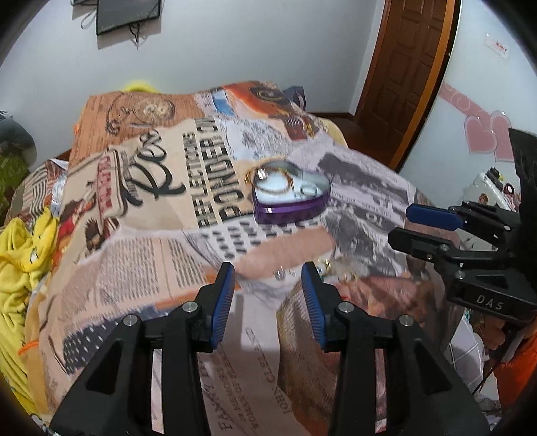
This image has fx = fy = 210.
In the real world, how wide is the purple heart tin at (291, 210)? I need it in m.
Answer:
roughly 0.096 m
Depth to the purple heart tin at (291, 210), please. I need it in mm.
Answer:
About 227 mm from the camera.
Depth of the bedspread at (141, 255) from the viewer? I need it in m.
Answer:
Roughly 0.165 m.
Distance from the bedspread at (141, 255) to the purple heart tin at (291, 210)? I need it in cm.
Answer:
~16.3 cm
